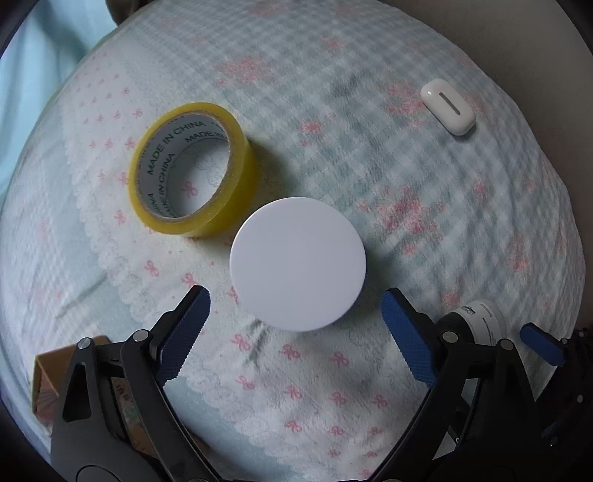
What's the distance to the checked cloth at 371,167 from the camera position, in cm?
It's about 16.2 centimetres away.
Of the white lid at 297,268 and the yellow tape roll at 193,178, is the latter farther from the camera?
yep
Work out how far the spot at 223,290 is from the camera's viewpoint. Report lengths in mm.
Somewhere near 159 millimetres.
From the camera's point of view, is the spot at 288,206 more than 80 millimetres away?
yep
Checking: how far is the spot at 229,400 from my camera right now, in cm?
14.9 centimetres or so.
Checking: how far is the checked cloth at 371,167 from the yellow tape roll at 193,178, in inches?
5.5 inches
